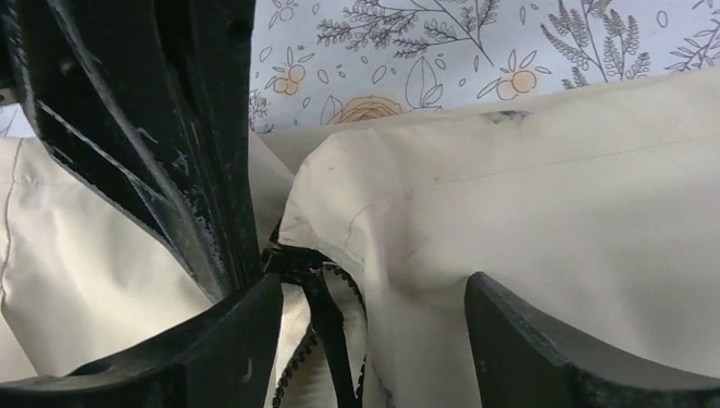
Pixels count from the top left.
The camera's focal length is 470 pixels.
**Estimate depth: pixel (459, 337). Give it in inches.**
6.0 inches

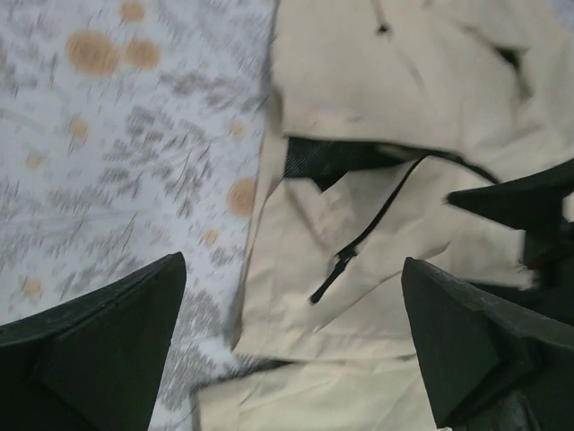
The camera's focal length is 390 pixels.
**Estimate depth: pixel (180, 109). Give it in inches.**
14.2 inches

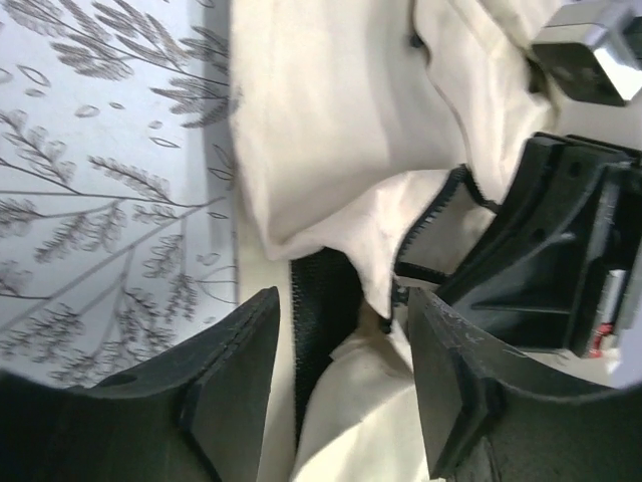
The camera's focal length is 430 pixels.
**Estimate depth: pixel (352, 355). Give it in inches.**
7.7 inches

